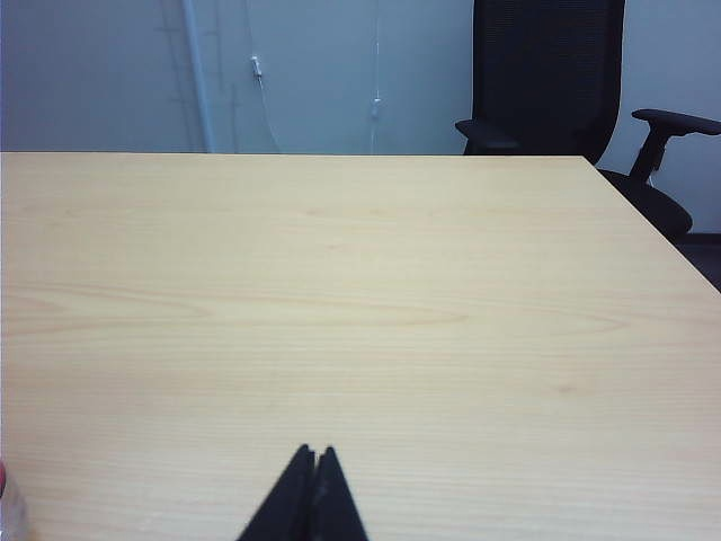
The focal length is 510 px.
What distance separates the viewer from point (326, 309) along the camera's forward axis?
38.5cm

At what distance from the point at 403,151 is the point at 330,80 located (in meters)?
0.359

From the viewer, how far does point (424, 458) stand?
0.885ft

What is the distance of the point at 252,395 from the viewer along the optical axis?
0.309 meters

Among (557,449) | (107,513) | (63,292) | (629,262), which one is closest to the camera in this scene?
(107,513)

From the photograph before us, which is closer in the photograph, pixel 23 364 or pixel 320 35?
pixel 23 364

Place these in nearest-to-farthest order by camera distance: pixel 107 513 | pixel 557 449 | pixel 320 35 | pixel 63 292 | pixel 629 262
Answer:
pixel 107 513
pixel 557 449
pixel 63 292
pixel 629 262
pixel 320 35

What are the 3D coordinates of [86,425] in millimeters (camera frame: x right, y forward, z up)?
(-158, 289, -88)

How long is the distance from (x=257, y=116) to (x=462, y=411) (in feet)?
5.703

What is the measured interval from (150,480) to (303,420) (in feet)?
0.270

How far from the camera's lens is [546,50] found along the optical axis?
4.595ft

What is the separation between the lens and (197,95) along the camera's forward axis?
182.0 centimetres

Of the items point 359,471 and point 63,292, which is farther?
point 63,292

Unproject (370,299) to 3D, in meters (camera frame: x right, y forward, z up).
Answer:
(0.002, 0.396, -0.024)

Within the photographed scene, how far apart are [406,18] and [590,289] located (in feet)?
4.979

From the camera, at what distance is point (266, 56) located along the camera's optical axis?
175.1cm

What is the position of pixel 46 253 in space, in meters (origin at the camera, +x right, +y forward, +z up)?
(-0.288, 0.464, 0.014)

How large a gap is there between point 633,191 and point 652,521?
4.783ft

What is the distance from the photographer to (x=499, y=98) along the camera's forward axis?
1417mm

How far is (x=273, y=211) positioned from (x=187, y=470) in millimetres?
322

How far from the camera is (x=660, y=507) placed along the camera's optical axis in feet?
0.804

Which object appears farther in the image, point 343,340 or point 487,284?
point 487,284

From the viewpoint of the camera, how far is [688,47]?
1647mm
